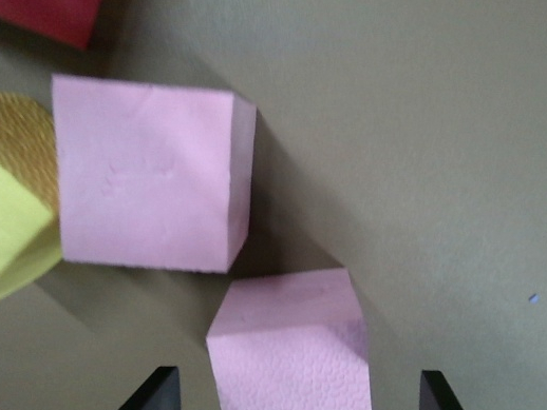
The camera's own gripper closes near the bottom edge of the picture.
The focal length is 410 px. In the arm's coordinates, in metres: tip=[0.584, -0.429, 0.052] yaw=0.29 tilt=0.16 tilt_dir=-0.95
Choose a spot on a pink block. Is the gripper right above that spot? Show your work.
Pink block: pixel (293, 364)
Spot straight below the gripper: (300, 390)
Gap right in the picture ~ -0.002 m
Gap up in the picture ~ 0.017 m
Picture right, in the arm's axes = (cos(yaw), sin(yaw)) = (cos(0.29), sin(0.29)) = (0.958, 0.286)
Picture up, in the arm's axes = (-sin(yaw), cos(yaw)) = (-0.286, 0.958)
Move = gap right * picture right + gap up * picture up = -0.002 * (0.958, 0.286) + 0.017 * (-0.286, 0.958) = (-0.007, 0.016) m
Target = tip + move = (0.584, -0.429) + (-0.007, 0.016) = (0.577, -0.413) m
Distance to move = sqrt((-0.007)**2 + 0.016**2) = 0.017 m
Lined up (within 0.02 m)? 0.017 < 0.02, so yes
